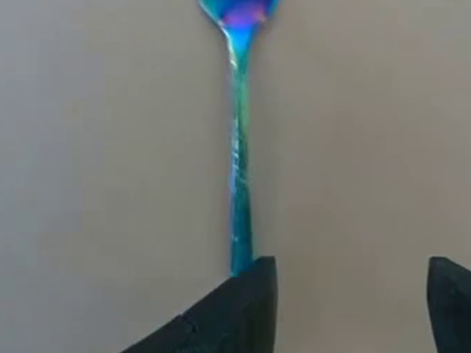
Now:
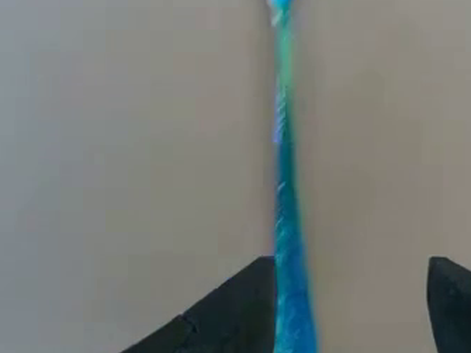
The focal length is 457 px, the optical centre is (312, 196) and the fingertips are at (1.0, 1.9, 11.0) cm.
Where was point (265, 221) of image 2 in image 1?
[222, 246]
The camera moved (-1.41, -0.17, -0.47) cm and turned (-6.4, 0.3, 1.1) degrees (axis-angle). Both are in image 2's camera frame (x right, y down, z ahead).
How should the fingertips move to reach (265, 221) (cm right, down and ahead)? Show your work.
Same point in image 1: (222, 246)
Lens distortion: small
Corrected for the turn = (222, 246) rotated by (6.4, -0.3, -1.1) degrees = (221, 197)
Parallax in x = 221 - 265 = -44 px
Pixels from centre = 221 - 312 = -91 px
Depth = (focal length * move right - pixels from centre * move ahead) / parallax = (457 * (-1.41) - (-91) * (-0.47)) / (-44) = (-644.37 - 42.77) / (-44) = -687.14 / (-44) = 15.6 cm
Right of the camera = (x - centre x) * depth / focal length = (265 - 312) * 15.6 / 457 = -1.6 cm
Down from the camera = (y - centre y) * depth / focal length = (221 - 196) * 15.6 / 457 = 0.9 cm
From the fingertips = (right, down, depth) - fingertips = (-1.6, 0.9, 15.6) - (1.0, 1.9, 11.0) = (-2.6, -1.0, 4.6) cm
Between the fingers? no
